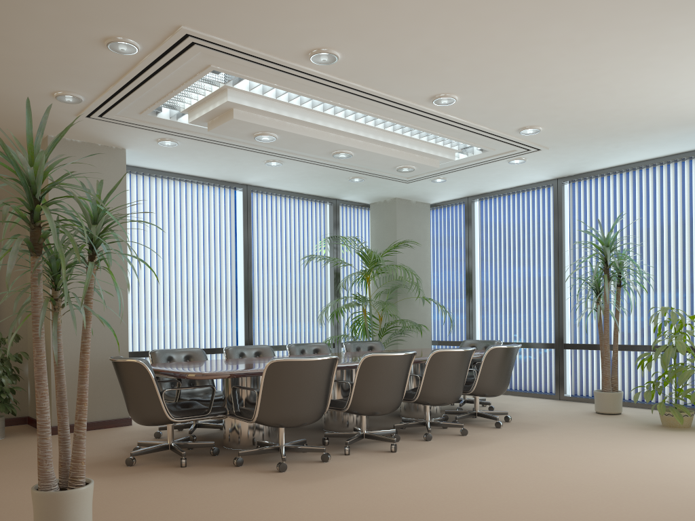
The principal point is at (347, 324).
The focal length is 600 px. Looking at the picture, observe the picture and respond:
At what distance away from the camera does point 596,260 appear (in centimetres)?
795

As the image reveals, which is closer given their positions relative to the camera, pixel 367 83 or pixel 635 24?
pixel 635 24

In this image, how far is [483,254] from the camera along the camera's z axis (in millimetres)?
9318

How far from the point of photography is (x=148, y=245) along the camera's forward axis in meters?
7.52

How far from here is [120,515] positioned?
11.5ft

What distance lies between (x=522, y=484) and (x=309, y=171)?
16.5 ft

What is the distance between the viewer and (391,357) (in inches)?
195

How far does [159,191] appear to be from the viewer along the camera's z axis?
300 inches

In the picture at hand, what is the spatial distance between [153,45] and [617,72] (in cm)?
350

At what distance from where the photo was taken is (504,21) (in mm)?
3858

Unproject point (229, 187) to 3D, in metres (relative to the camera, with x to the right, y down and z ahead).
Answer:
(-1.63, -1.88, 8.23)

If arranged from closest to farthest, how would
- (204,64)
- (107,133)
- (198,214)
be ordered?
(204,64), (107,133), (198,214)

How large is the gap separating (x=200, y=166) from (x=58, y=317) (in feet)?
16.5

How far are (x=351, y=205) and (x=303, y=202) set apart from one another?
0.91 meters

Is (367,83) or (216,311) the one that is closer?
(367,83)

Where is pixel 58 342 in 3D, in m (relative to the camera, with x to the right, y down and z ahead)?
(-1.31, 0.08, 2.72)

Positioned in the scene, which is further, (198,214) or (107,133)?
(198,214)

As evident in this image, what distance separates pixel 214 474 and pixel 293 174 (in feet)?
14.9

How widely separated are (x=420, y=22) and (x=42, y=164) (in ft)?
8.43

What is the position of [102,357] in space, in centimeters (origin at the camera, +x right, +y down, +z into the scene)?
(-262, 36, 640)

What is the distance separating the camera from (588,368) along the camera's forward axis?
26.4 ft

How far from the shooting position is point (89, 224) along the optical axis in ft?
8.74

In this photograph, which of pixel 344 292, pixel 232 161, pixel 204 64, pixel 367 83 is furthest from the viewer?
pixel 344 292
